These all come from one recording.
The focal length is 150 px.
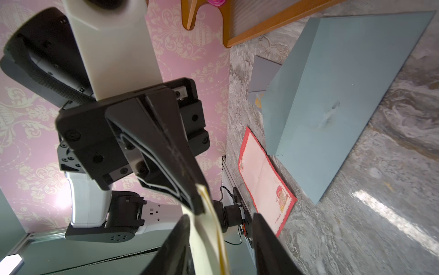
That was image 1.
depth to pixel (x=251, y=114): 17.3 in
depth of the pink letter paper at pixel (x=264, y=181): 15.6 in
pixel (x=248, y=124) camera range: 18.3 in
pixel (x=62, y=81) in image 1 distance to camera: 5.7 in
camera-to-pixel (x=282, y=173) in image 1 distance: 12.6 in
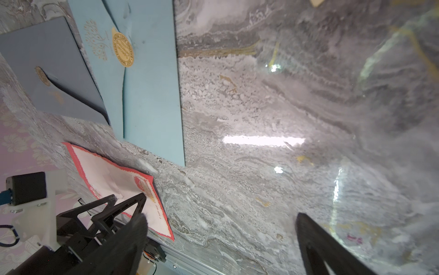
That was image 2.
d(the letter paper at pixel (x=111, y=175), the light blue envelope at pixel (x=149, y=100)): 8.8 in
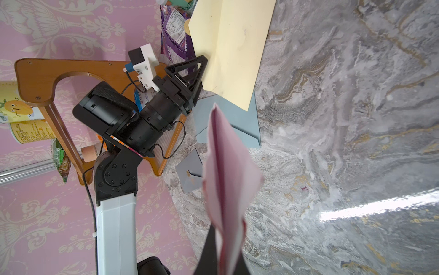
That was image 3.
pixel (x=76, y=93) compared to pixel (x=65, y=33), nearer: pixel (x=65, y=33)
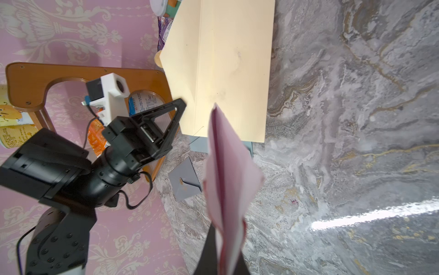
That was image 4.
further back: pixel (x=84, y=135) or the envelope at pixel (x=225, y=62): pixel (x=84, y=135)
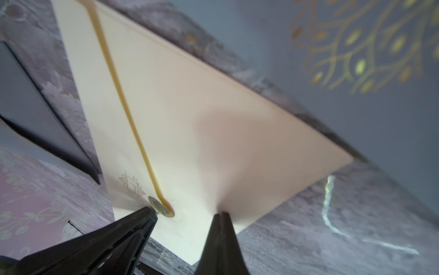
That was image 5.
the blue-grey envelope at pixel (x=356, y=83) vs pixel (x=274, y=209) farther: pixel (x=274, y=209)
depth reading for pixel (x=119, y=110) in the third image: 9.8 in
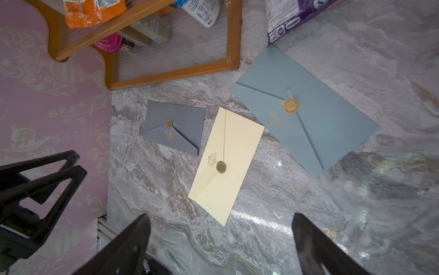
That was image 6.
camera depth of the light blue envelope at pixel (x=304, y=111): 10.4 in
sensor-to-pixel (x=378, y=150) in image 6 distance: 8.6 in
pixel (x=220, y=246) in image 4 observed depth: 2.7 in
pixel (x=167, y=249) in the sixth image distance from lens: 16.7 in
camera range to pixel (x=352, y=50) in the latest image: 9.2 in
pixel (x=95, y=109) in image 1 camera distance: 3.8 in
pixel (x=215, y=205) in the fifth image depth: 3.7 in
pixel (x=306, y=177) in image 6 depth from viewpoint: 10.3 in
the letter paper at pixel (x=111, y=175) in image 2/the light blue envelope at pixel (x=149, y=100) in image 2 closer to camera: the light blue envelope
